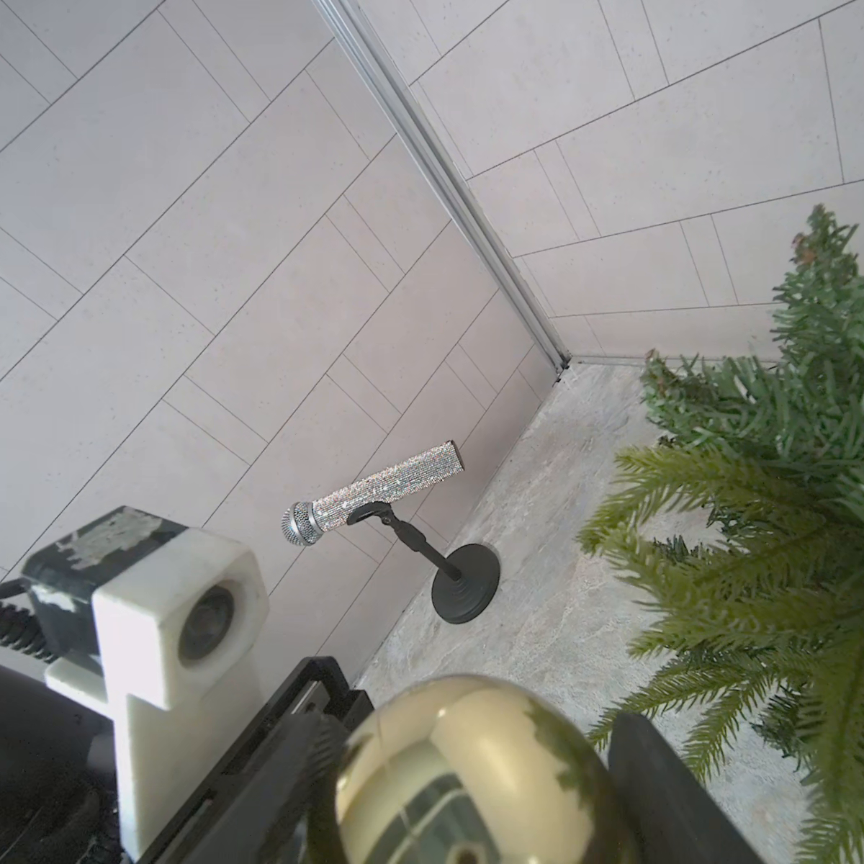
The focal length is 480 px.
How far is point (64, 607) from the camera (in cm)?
12.6
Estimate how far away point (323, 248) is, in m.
0.656
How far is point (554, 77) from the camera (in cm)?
51.3
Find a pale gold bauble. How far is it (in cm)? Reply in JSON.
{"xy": [473, 778], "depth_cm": 7.6}
